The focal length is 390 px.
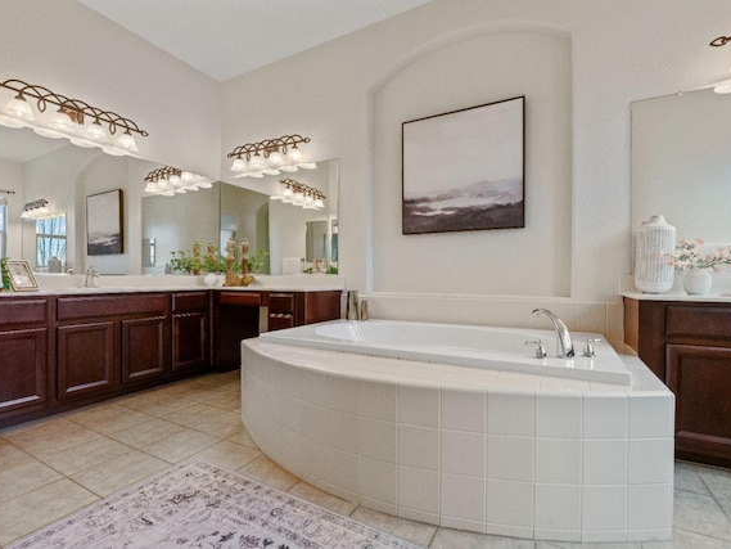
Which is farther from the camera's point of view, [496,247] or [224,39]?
[224,39]

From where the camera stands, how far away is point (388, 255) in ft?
10.6

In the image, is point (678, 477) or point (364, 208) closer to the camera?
point (678, 477)

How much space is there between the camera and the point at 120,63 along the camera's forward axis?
3.19 m

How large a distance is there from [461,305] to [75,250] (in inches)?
117

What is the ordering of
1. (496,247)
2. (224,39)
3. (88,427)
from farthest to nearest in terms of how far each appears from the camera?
(224,39), (496,247), (88,427)

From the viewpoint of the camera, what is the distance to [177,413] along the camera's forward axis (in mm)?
2499

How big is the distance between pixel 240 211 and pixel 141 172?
92cm

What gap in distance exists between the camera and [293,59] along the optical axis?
361 centimetres

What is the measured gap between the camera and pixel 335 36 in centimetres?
334

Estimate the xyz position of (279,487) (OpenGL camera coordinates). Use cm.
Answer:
(-36, -90, -162)

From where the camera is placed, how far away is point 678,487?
1.70 m

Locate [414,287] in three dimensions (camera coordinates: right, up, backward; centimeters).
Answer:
(39, -10, -311)

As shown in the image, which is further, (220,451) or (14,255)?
(14,255)

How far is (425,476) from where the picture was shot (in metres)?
1.38

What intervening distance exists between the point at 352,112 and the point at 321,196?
29.4 inches

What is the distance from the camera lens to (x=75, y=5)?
113 inches

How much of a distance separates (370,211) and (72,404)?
2.53 meters

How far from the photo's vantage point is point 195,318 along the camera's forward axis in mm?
3308

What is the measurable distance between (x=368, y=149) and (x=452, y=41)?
100 cm

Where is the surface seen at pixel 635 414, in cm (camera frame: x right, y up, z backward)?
(87, -45, -128)

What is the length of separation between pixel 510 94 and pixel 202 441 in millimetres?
2952

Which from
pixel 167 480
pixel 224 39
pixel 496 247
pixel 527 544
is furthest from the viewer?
pixel 224 39
